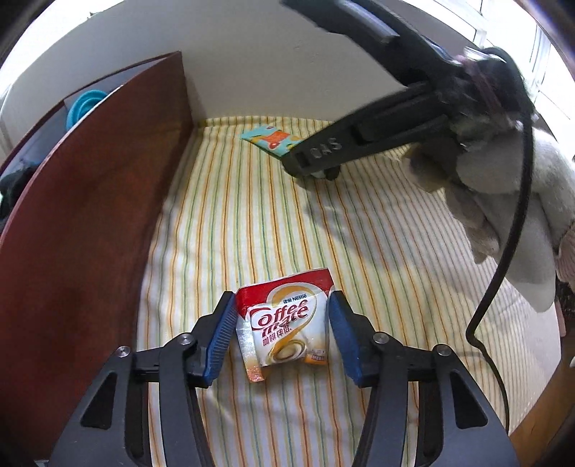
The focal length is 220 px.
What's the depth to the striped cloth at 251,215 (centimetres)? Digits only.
16.8
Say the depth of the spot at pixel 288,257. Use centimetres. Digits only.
15.0
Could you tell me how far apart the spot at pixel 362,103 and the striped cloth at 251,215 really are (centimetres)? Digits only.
20.6
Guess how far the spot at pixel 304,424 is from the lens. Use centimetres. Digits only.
9.2
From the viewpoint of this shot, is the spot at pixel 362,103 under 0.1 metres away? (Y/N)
N
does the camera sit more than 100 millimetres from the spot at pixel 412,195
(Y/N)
Y
